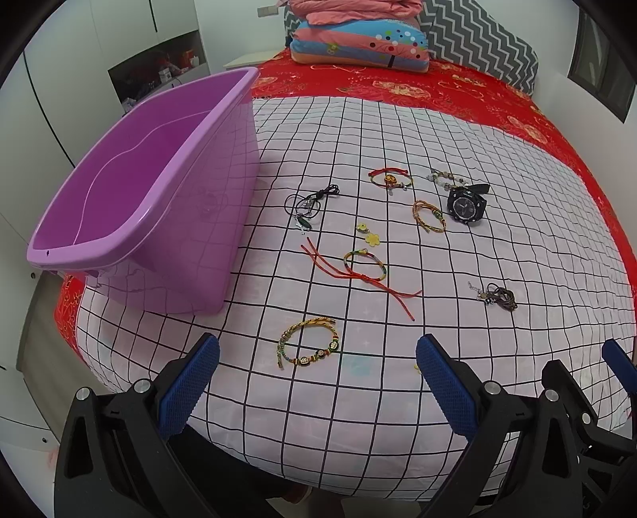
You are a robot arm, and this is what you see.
Could you estimate how far the surface at (x=344, y=280) is from the camera?
294 millimetres.
distance camera the surface at (x=307, y=437)
211 millimetres.
What's the distance from my viewpoint to the surface at (x=358, y=262)?
307 millimetres.
Does the surface at (x=354, y=293) or the surface at (x=274, y=417) sit farther from the camera?
The surface at (x=354, y=293).
How far is the surface at (x=274, y=417) away from the surface at (x=358, y=262)?
210 millimetres.
what depth is the surface at (x=216, y=450) at
211 millimetres.
depth from camera for the surface at (x=317, y=101)
568 millimetres.
